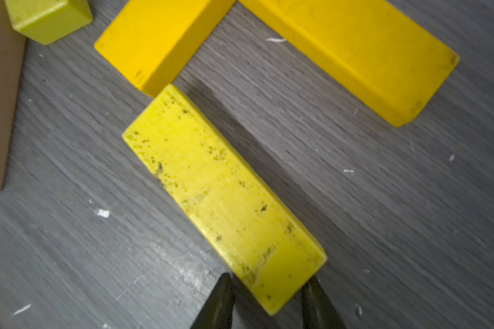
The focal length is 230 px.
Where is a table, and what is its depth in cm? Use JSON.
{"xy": [452, 212], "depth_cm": 9.3}
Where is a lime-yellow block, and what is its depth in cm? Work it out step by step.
Pixel: (221, 194)
Edge pixels: (144, 110), (301, 287)
Apparent size = √((301 − 144)² + (287 − 110)²) = 237 px
Real size ≈ 8.6 cm
Distance = focal length × real size / apparent size = 230 × 8.6 / 237 = 8.3 cm
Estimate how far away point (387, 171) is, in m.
0.10
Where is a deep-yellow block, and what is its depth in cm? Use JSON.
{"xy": [168, 21], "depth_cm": 9.6}
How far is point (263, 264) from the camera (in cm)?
8.2
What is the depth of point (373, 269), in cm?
9.4
